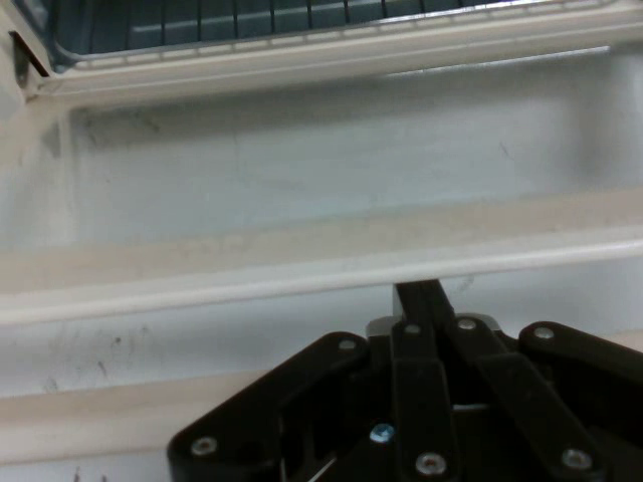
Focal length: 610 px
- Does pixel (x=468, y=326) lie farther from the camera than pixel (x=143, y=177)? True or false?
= false
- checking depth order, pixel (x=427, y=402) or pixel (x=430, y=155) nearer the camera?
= pixel (x=427, y=402)
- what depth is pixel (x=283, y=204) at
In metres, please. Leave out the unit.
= 0.382
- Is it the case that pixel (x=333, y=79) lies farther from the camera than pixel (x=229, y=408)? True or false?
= true
